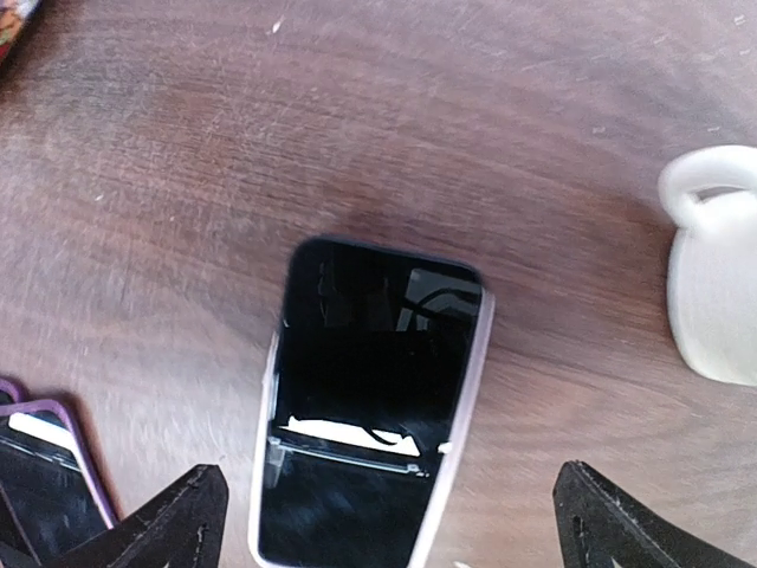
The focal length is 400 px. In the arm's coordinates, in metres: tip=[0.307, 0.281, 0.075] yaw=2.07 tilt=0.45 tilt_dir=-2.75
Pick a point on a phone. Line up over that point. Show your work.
Phone: at (376, 354)
Spot straight below the gripper: (383, 423)
Error right in the image ≈ -0.001 m
Error up in the image ≈ 0.029 m
Image right, in the arm's axes = (cos(yaw), sin(yaw)) = (cos(2.07), sin(2.07)) = (-0.479, 0.878)
Image up, in the arm's axes = (-sin(yaw), cos(yaw)) = (-0.878, -0.479)
Move = error right · image right + error up · image up = -0.001 · (-0.479, 0.878) + 0.029 · (-0.878, -0.479) = (-0.025, -0.015) m
Target = tip + move = (0.307, 0.281) + (-0.025, -0.015) = (0.282, 0.266) m
Distance to move = √((-0.025)² + (-0.015)²) = 0.029 m
Lined up before moving (within 0.02 m)? 0.029 ≥ 0.02, so no
